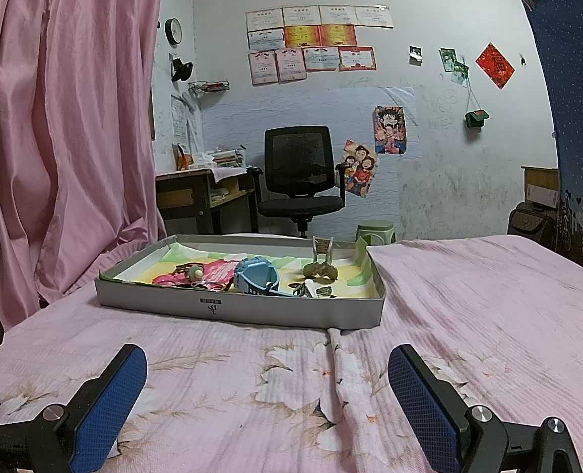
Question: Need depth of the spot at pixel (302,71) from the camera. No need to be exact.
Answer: 209 centimetres

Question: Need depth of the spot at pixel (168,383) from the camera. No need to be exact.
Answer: 19 centimetres

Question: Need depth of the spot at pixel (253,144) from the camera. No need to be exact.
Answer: 222 centimetres

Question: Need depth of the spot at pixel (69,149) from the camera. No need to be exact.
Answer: 75 centimetres

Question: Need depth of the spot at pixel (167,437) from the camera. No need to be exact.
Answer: 14 centimetres

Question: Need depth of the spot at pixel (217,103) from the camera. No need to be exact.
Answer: 216 centimetres

